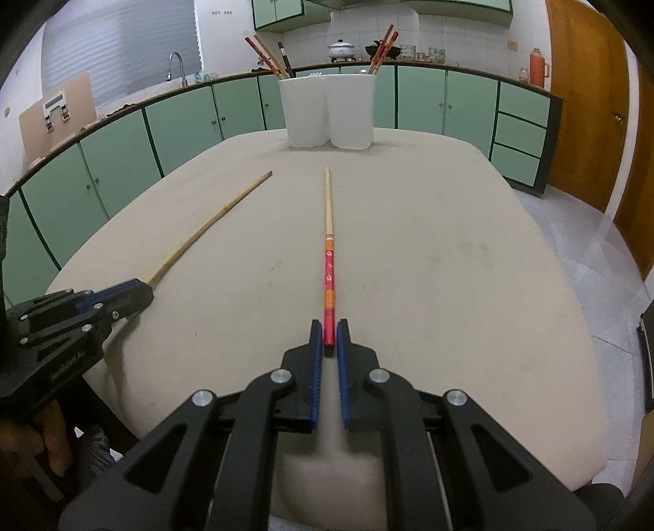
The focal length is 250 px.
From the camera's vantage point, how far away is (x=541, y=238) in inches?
6.86

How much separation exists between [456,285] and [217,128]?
69.79 inches

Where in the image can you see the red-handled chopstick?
(329, 262)

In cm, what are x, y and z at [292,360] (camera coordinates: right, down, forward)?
(-1.3, 3.5, 9.1)

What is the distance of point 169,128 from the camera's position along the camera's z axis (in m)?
1.12

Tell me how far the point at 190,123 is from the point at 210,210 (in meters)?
1.49

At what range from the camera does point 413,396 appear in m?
0.07

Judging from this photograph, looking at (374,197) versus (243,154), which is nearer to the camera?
(374,197)

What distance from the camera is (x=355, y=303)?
0.14 metres

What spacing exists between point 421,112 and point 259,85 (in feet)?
4.06

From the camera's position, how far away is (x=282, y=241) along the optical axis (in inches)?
7.53

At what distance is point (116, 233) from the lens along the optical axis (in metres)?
0.24

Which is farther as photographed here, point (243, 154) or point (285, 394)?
point (243, 154)

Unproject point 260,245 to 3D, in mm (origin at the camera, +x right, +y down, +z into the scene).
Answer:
(-52, -17, 189)

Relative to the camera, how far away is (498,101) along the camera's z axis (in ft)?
3.50

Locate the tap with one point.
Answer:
(182, 71)

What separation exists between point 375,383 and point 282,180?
0.856 feet

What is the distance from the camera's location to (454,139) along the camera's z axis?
1.385ft

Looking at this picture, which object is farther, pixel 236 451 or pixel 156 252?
pixel 156 252
